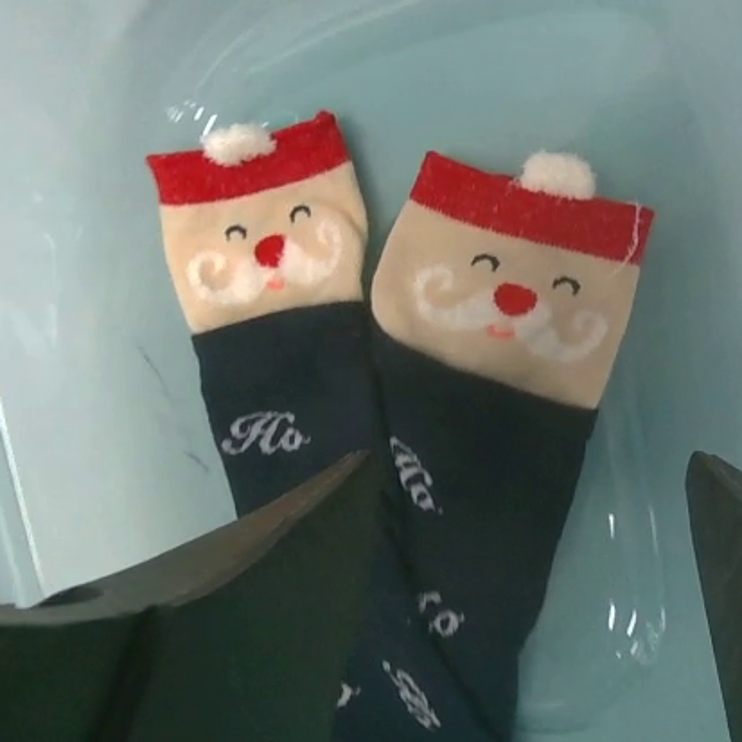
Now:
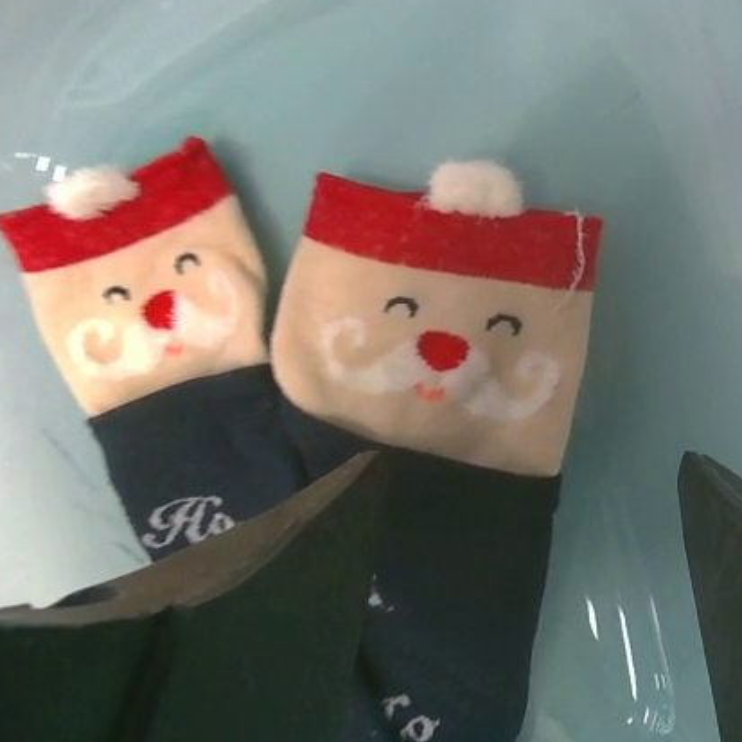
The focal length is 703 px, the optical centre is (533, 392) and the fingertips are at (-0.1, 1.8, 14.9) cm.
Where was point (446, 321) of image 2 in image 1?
[521, 277]
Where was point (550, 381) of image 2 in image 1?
[599, 334]
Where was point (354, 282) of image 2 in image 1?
[449, 239]
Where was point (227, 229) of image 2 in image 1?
[342, 188]
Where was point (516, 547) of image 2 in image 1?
[552, 465]
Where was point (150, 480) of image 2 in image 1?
[235, 393]
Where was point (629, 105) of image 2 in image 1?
[687, 125]
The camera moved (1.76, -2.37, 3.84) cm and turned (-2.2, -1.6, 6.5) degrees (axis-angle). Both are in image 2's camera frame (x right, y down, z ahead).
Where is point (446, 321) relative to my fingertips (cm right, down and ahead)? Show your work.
Same point in image 1: (521, 277)
Lens distortion: small
With the camera's turn undone = (521, 277) rotated by (2.2, 1.6, -6.5) degrees = (526, 250)
Disparity in x = 526 - 446 = 80 px
Pixels from centre = 526 - 533 = -7 px
Depth = (focal length * move right - pixels from centre * move ahead) / disparity = (703 * 1.76 - (-7) * 3.84) / 80 = (1237.28 - (-26.88)) / 80 = 1264.16 / 80 = 15.8 cm
Right of the camera = (x - centre x) * depth / focal length = (446 - 533) * 15.8 / 703 = -2.0 cm
Down from the camera = (y - centre y) * depth / focal length = (321 - 392) * 15.8 / 703 = -1.6 cm
Offset = (right, down, depth) - fingertips = (-2.0, -1.6, 15.8) - (-0.1, 1.8, 14.9) = (-1.9, -3.4, 0.9) cm
If I closed now, would that point be between the fingertips? no
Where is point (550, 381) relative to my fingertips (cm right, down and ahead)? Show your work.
Same point in image 1: (599, 334)
Lens distortion: small
With the camera's turn undone = (599, 334) rotated by (2.2, 1.6, -6.5) degrees = (611, 298)
Disparity in y = 298 - 381 = -83 px
Pixels from centre = 298 - 392 = -94 px
Depth = (focal length * move down - pixels from centre * move ahead) / disparity = (703 * (-2.37) - (-94) * 3.84) / (-83) = (-1666.11 - (-360.96)) / (-83) = -1305.15 / (-83) = 15.7 cm
Right of the camera = (x - centre x) * depth / focal length = (550 - 533) * 15.7 / 703 = 0.4 cm
Down from the camera = (y - centre y) * depth / focal length = (381 - 392) * 15.7 / 703 = -0.2 cm
Offset = (right, down, depth) - fingertips = (0.4, -0.2, 15.7) - (-0.1, 1.8, 14.9) = (0.5, -2.0, 0.8) cm
If I closed now, would that point be between the fingertips? no
